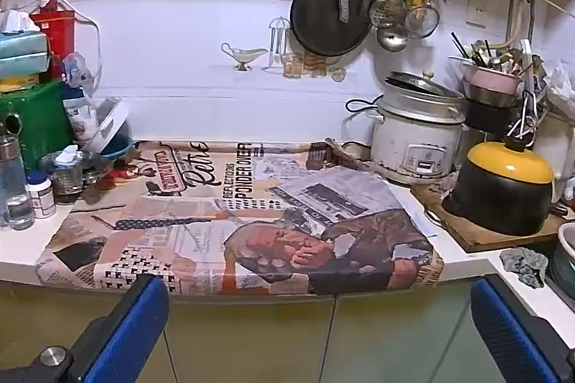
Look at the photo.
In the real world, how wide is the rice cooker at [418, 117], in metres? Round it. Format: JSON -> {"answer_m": 0.24}
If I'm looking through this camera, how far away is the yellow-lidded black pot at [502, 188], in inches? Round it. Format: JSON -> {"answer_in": 29}
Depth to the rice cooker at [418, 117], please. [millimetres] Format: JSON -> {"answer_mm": 897}
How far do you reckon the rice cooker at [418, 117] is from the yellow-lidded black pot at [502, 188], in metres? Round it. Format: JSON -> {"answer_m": 0.28}
